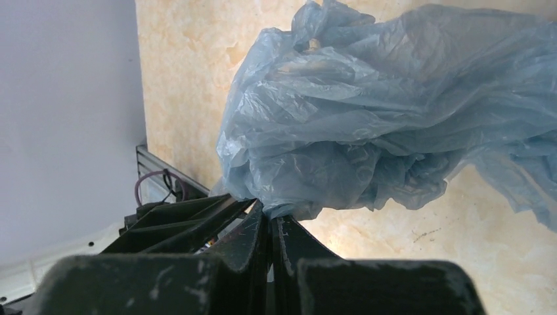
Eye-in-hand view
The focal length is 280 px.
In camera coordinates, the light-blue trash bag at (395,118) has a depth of 11.7cm.
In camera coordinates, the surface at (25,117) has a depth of 54.8cm.
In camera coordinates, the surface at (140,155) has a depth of 72.1cm.
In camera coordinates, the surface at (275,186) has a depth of 11.4cm.
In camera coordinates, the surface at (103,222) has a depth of 72.2cm.
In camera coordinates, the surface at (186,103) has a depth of 52.4cm.
